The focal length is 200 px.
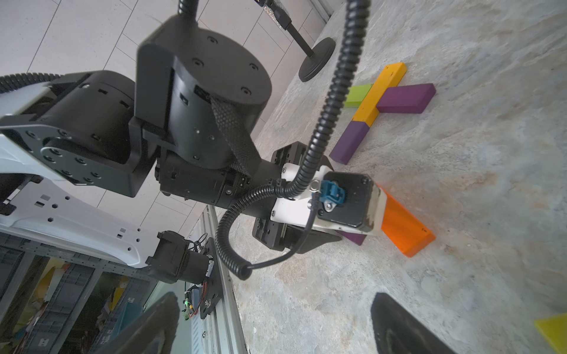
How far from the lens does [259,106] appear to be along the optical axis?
0.384ft

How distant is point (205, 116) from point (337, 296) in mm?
218

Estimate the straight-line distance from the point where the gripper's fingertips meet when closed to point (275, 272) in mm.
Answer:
238

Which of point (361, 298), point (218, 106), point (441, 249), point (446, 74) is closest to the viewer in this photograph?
point (218, 106)

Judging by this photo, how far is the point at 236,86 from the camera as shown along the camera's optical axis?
11.4 cm

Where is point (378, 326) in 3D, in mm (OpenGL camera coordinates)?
(46, -57, -88)

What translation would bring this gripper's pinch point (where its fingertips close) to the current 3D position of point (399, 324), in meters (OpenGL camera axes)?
(0.046, 0.003, 0.021)

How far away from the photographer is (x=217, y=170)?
18.7 centimetres

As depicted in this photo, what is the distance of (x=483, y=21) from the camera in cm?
23.4

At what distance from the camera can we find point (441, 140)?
211 mm

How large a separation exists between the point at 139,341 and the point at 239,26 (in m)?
0.773

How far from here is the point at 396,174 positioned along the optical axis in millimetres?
234

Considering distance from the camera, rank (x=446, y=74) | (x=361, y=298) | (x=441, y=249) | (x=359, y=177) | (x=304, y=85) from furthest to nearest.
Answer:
(x=304, y=85) → (x=446, y=74) → (x=361, y=298) → (x=441, y=249) → (x=359, y=177)

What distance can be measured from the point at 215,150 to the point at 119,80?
10.8 cm

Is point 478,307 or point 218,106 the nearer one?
point 218,106

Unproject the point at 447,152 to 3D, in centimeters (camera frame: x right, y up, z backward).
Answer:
(17.5, 3.3, -20.1)

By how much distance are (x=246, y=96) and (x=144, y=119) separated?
3.14 inches

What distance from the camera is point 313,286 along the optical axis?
25.4 cm

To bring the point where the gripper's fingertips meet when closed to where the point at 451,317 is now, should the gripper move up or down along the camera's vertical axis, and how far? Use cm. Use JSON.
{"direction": "down", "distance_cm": 4.1}

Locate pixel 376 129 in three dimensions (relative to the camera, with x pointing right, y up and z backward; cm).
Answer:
(14.8, 7.8, -28.6)

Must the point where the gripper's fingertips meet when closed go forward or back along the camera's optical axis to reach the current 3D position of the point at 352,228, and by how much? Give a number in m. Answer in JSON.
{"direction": "forward", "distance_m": 0.034}

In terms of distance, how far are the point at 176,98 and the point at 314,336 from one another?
0.835 ft

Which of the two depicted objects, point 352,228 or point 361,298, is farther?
point 361,298

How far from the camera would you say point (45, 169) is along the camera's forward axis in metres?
0.154

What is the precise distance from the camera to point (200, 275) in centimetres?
46.0

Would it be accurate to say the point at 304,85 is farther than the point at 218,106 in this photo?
Yes

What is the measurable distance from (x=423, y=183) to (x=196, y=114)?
223 millimetres
